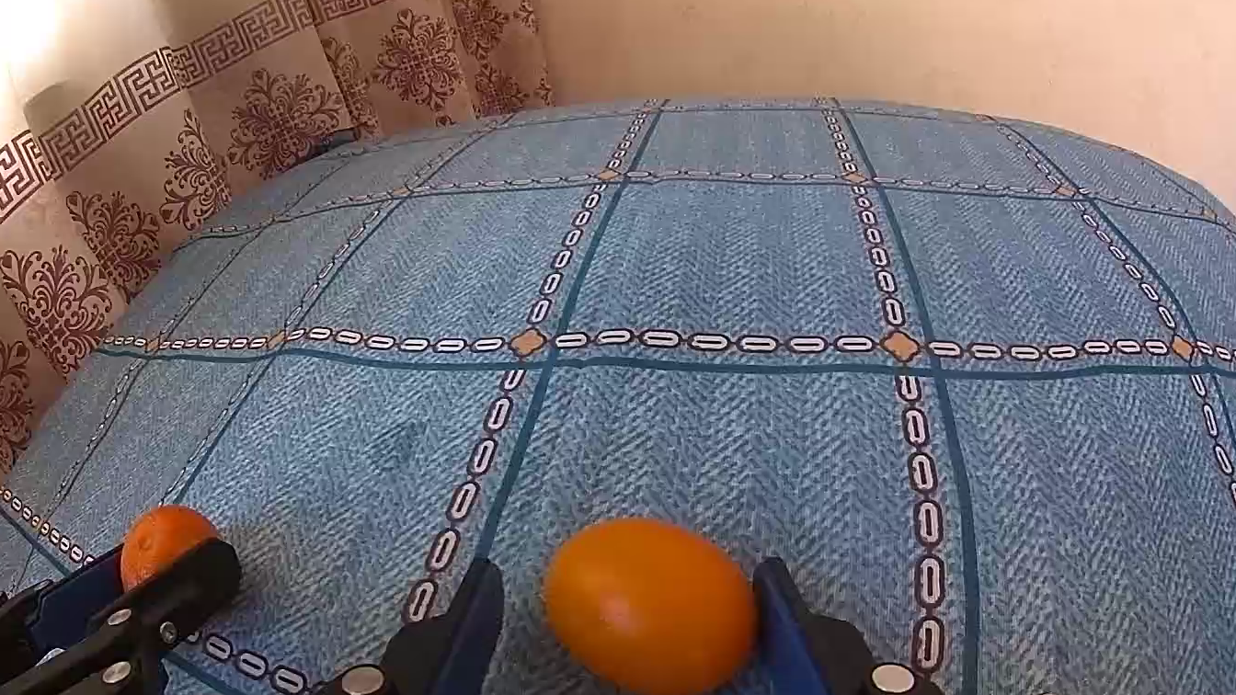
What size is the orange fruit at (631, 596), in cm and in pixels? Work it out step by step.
True size: about 4.4 cm
Opposite edges: (553, 558), (750, 656)
Apparent size = sqrt((750 - 553)^2 + (656 - 558)^2) = 220 px
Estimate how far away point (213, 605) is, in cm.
11.8
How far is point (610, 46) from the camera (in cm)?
84.1
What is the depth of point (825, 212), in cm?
22.2
